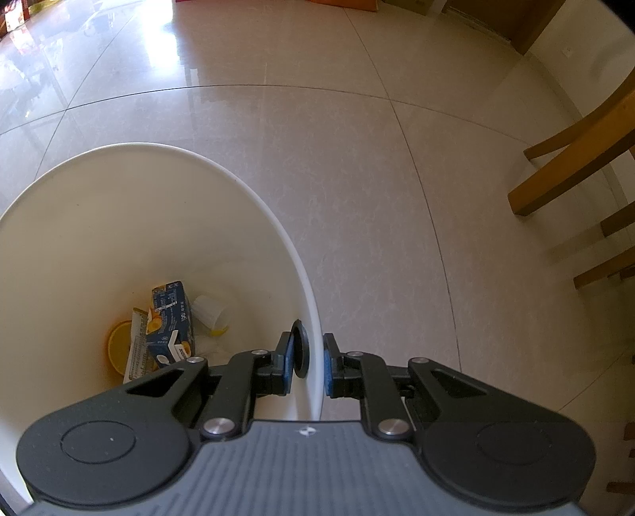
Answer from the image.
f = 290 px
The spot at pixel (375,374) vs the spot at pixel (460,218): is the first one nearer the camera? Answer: yes
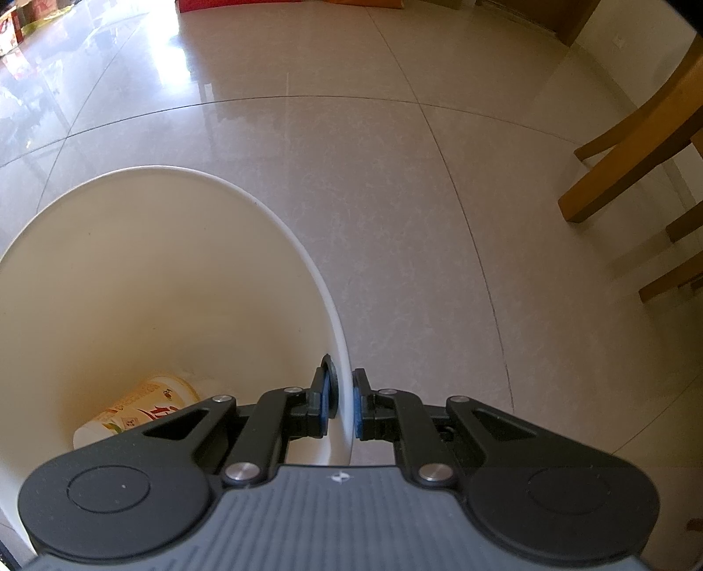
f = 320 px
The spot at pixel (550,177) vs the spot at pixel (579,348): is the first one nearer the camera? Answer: no
